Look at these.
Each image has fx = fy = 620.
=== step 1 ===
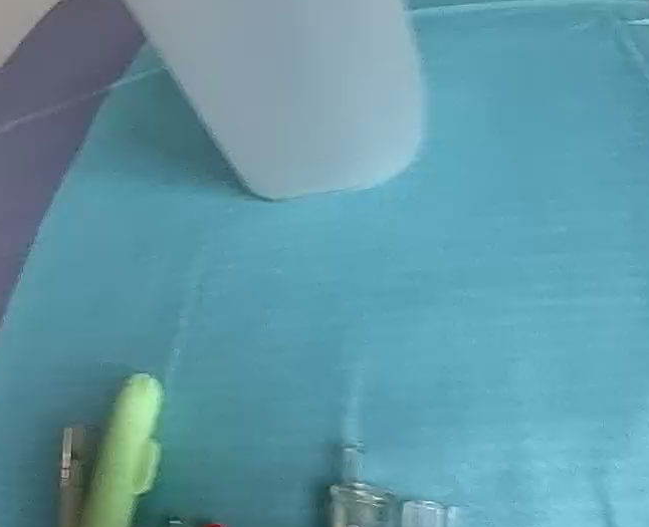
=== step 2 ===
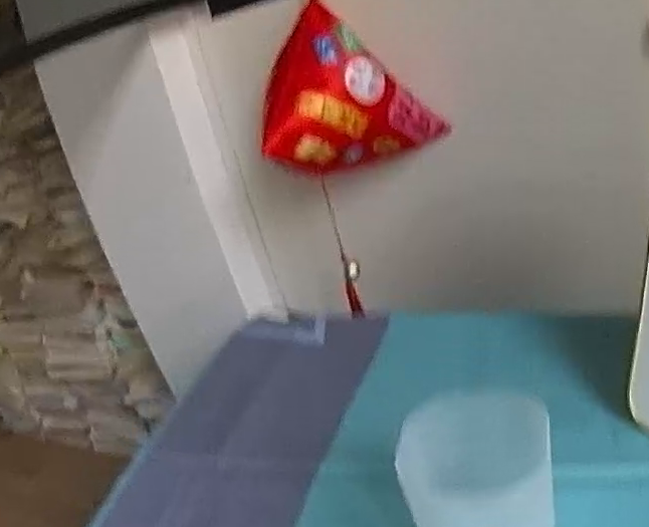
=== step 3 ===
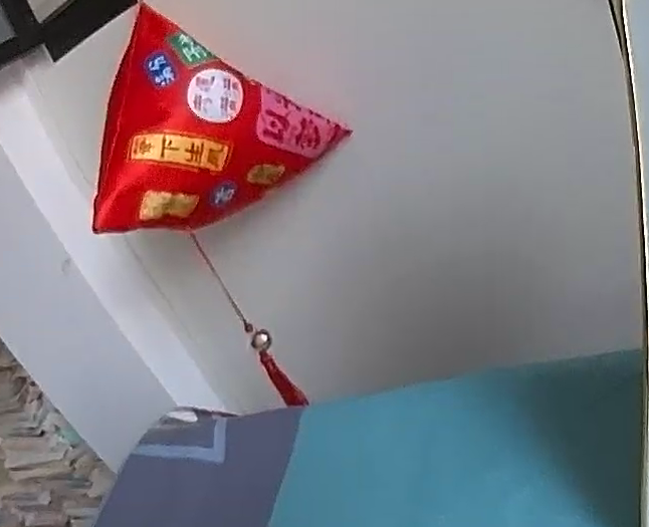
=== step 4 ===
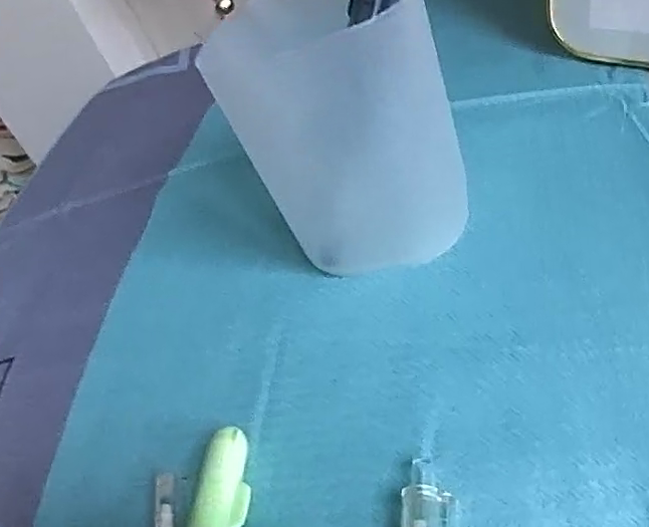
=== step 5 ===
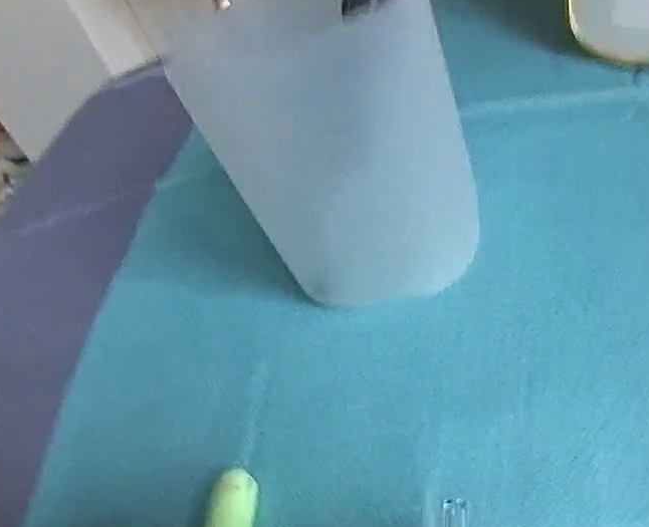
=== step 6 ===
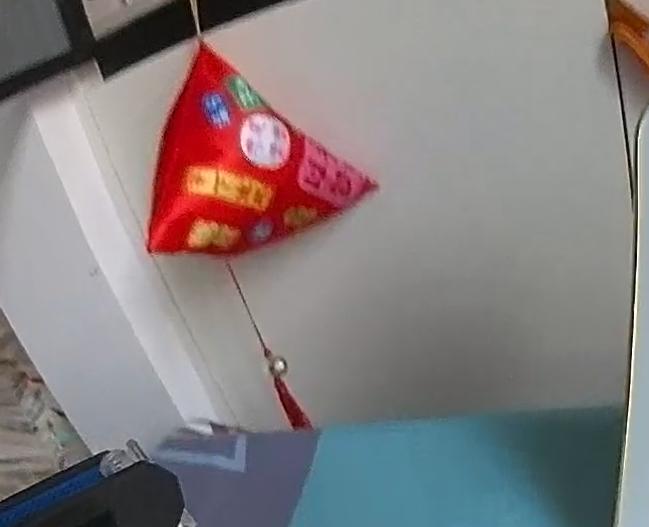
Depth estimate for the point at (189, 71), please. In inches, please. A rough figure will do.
21in.
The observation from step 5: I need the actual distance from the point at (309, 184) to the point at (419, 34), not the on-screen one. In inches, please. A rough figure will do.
2in.
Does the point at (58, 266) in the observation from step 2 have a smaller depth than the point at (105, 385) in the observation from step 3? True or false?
False.
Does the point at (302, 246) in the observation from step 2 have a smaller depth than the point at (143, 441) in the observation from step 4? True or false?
False.
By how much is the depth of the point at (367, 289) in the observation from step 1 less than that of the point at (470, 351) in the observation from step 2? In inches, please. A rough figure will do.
12in.
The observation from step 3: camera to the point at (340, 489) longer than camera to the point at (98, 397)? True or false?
False.
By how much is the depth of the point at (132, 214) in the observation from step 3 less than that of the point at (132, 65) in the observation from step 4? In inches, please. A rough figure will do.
12in.
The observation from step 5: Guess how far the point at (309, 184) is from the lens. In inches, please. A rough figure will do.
7in.
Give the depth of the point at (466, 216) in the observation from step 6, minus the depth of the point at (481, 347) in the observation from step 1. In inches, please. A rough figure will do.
16in.
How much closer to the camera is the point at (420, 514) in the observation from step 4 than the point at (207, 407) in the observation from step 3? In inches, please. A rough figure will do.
23in.
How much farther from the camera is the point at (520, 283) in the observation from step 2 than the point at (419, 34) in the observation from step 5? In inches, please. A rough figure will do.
22in.
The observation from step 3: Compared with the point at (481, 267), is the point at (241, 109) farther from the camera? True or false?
False.
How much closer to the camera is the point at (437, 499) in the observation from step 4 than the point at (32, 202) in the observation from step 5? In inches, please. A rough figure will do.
9in.
